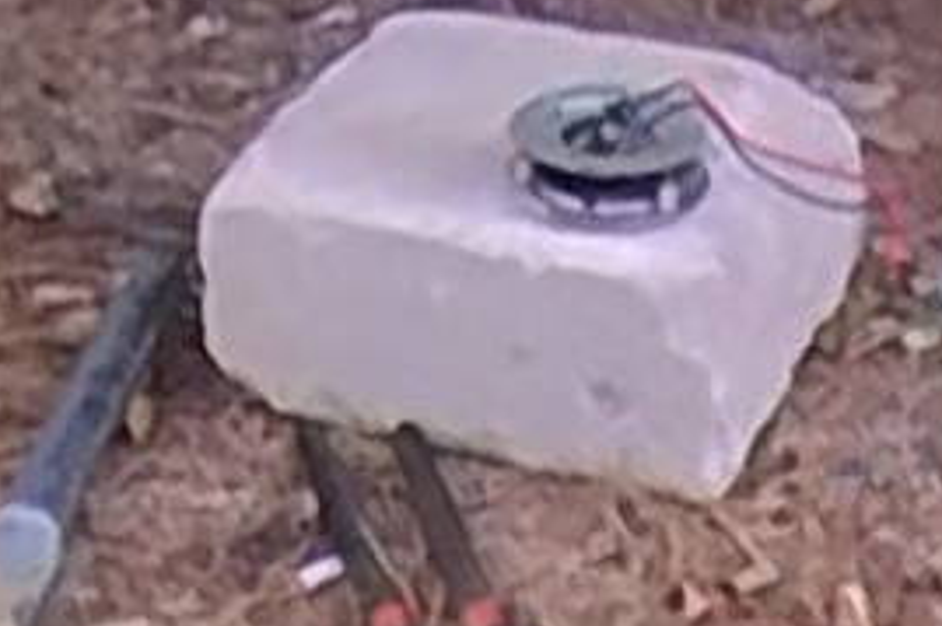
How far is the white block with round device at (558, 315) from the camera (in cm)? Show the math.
Opposite edges: (223, 169), (839, 307)
True size ~ 25.0 cm
Apparent size = sqrt((839 - 223)**2 + (307 - 169)**2) = 631 px
Focal length ~ 2390 px
Depth = focal length * true size / apparent size = 2390 * 25.0 / 631 = 94.7 cm
